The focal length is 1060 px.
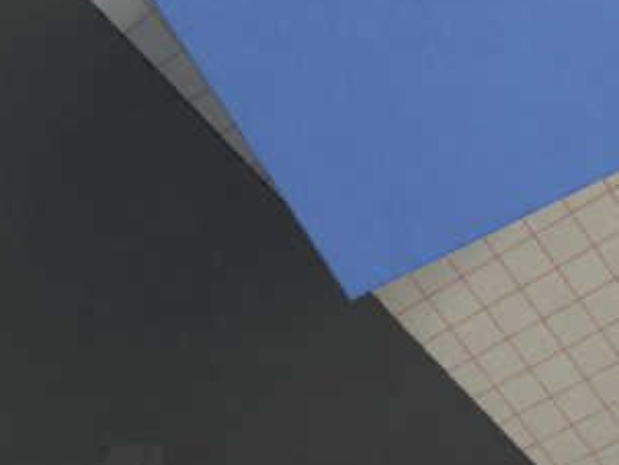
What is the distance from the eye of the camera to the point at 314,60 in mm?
137

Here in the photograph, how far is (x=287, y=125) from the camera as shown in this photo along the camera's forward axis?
141 mm

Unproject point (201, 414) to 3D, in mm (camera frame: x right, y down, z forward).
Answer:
(-23, 40, 232)

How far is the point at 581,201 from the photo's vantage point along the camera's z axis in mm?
200

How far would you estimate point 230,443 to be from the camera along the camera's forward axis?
0.234 metres

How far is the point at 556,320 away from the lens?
8.31 inches

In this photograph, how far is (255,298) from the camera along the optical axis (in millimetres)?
218

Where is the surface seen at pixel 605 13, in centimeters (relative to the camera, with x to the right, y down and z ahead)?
(3.6, -2.7, 12.9)

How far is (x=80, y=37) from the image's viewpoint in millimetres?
200

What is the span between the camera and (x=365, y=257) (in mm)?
148
